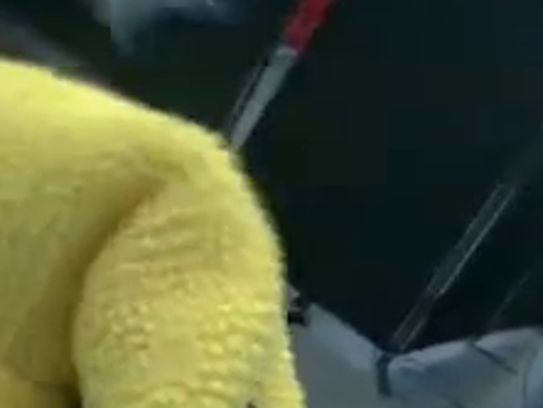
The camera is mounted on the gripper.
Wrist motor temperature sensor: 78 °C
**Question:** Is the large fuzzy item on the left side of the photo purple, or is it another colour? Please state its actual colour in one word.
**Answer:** Yellow

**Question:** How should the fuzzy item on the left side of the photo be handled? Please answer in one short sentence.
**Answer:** It should be grasped gently by a fold so that the soft material is not snagged.

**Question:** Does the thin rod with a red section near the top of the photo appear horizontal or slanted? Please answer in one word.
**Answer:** Slanted

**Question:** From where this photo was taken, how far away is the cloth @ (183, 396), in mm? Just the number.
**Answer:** 82

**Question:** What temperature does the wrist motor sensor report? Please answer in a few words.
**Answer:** It reports 78 °C.

